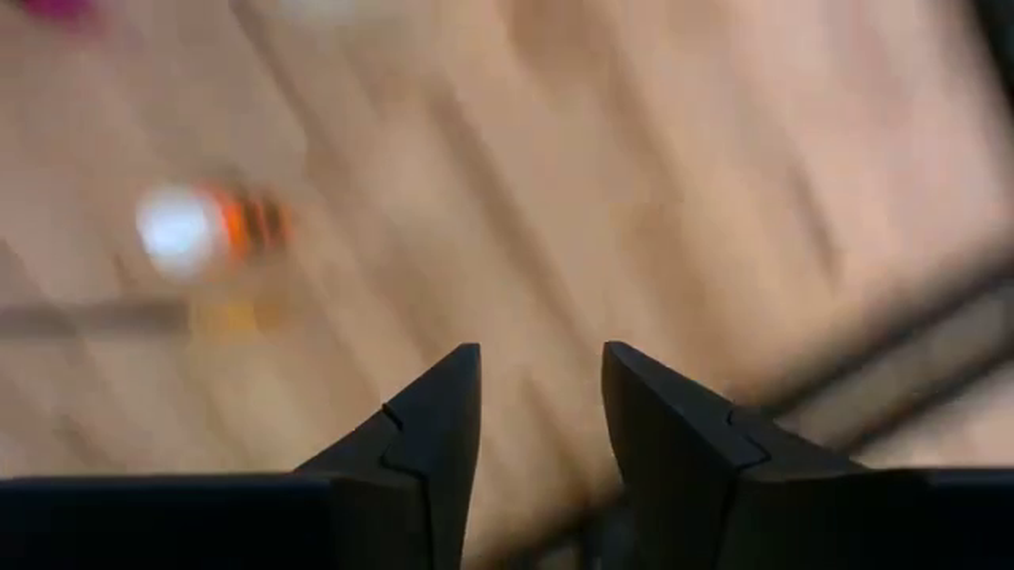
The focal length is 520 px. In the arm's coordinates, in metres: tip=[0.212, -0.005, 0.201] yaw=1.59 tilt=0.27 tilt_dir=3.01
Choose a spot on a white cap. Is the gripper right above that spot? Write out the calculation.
White cap: pixel (181, 228)
Spot straight below the gripper: (507, 278)
Error right in the image ~ -0.138 m
Error up in the image ~ 0.030 m
Image right, in the arm's axes = (cos(yaw), sin(yaw)) = (cos(1.59), sin(1.59)) = (-0.019, 1.000)
Image up, in the arm's axes = (-sin(yaw), cos(yaw)) = (-1.000, -0.019)
Move = error right * image right + error up * image up = -0.138 * (-0.019, 1.000) + 0.030 * (-1.000, -0.019) = (-0.027, -0.139) m
New position = tip + move = (0.212, -0.005) + (-0.027, -0.139) = (0.185, -0.144) m
Length of the move = sqrt((-0.027)**2 + (-0.139)**2) = 0.142 m
Lined up (within 0.02 m)? 0.142 >= 0.02, so no
